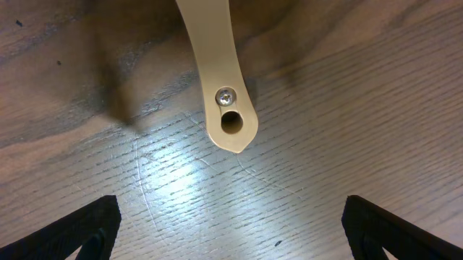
[request] Operator question: how far should I jog the arm left/right and up/down to center on the beige tool handle at <232, 123> in m?
[reply] 0.001 m right / 0.026 m up.
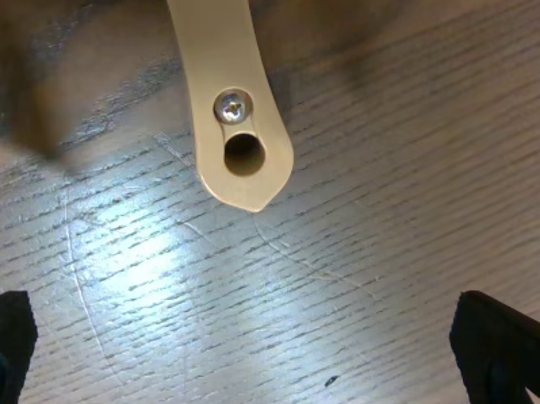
[request] Operator question: how far should I jog the arm left/right and up/down to center on the beige tool handle at <245, 157> in m?
[reply] 0.001 m right / 0.026 m up.
